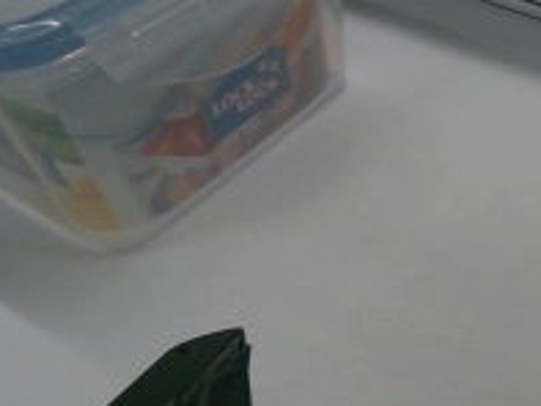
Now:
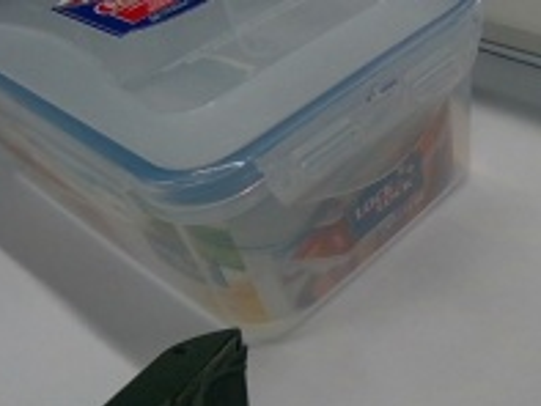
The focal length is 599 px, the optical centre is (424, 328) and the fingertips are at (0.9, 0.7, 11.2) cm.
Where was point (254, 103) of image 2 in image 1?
out of view
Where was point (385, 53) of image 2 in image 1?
out of view
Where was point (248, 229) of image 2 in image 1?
[79, 111]
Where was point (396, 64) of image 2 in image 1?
out of view
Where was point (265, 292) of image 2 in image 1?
[111, 192]
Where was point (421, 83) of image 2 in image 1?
out of view
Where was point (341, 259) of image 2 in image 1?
[201, 161]
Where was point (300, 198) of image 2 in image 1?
[138, 78]
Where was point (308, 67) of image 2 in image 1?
out of view
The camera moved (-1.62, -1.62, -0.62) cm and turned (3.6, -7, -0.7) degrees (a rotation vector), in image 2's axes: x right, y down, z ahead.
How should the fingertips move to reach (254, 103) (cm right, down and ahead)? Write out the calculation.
Same point in image 1: out of view, so can't triangulate
Depth by eye ≈ 15.0 cm
Right of the camera = (x - centre x) × depth / focal length = (254 - 424) × 15.0 / 599 = -4.3 cm
Down from the camera = (y - centre y) × depth / focal length = (103 - 328) × 15.0 / 599 = -5.6 cm
From the fingertips = (right, down, depth) - fingertips = (-4.3, -5.6, 15.0) - (0.9, 0.7, 11.2) = (-5.2, -6.3, 3.8) cm
Between the fingers? no
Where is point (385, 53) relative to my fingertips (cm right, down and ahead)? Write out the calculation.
Same point in image 1: out of view, so can't triangulate
Depth by eye ≈ 15.9 cm
Right of the camera = (x - centre x) × depth / focal length = (385 - 424) × 15.9 / 599 = -1.0 cm
Down from the camera = (y - centre y) × depth / focal length = (53 - 328) × 15.9 / 599 = -7.3 cm
From the fingertips = (right, down, depth) - fingertips = (-1.0, -7.3, 15.9) - (0.9, 0.7, 11.2) = (-1.9, -8.0, 4.7) cm
Between the fingers? no
